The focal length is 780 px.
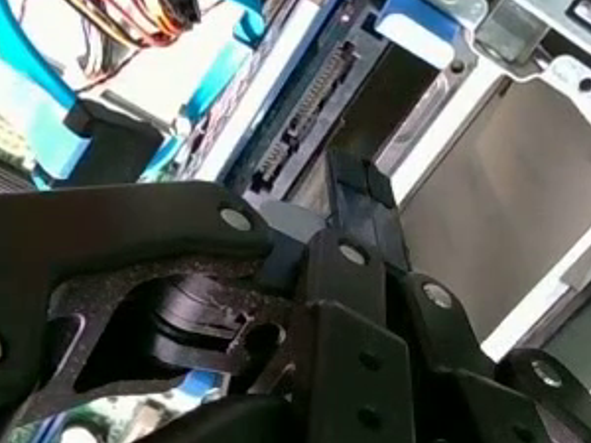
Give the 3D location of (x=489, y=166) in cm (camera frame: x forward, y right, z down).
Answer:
(29.0, 7.2, -2.0)

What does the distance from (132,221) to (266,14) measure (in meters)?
0.140

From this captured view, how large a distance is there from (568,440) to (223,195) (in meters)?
0.062

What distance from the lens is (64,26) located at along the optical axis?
0.311m

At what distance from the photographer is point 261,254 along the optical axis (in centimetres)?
11.2

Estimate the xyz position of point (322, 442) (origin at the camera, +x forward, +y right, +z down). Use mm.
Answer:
(76, 3, 22)

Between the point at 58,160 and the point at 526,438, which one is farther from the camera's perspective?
the point at 58,160

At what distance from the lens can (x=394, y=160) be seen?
180 millimetres

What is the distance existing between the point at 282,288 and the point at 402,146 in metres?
0.072

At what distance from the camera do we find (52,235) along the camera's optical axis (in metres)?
0.090

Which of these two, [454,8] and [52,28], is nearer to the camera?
[454,8]

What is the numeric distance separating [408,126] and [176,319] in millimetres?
85

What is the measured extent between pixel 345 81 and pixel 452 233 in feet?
0.444

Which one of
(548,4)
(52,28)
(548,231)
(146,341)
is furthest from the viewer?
(52,28)

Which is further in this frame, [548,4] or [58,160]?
[548,4]

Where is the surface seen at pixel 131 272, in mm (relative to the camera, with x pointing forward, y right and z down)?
(96, -20, 6)

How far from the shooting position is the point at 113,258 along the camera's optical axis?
93mm

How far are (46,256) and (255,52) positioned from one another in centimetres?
15.2

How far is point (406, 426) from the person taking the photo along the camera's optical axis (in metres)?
0.085

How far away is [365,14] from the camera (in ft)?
0.538

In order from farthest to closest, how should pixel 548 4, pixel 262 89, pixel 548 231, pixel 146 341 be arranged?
pixel 548 231, pixel 262 89, pixel 548 4, pixel 146 341

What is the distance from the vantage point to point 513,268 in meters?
0.235

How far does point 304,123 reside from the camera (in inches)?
6.91
